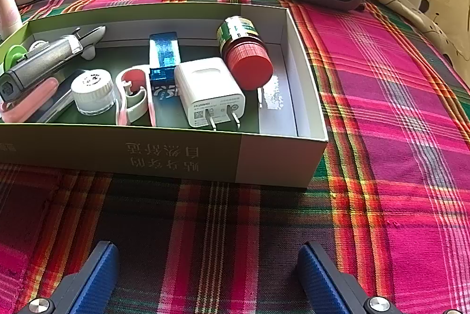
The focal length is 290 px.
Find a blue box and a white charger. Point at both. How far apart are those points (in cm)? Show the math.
Blue box: pixel (164, 53), depth ≈ 18.8 cm
White charger: pixel (211, 93), depth ≈ 15.3 cm
Difference across the image ≈ 5.0 cm
Depth difference = 18.8 - 15.3 = 3.5 cm
Straight-line distance = √(difference across the image² + depth difference²) = √(5.0² + 3.5²) = 6.1 cm
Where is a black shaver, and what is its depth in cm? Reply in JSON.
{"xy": [39, 67], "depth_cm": 15.7}
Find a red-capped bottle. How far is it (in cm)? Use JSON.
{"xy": [246, 53], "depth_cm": 16.3}
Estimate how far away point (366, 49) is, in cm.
24.0
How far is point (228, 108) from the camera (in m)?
0.159
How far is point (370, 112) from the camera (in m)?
0.179
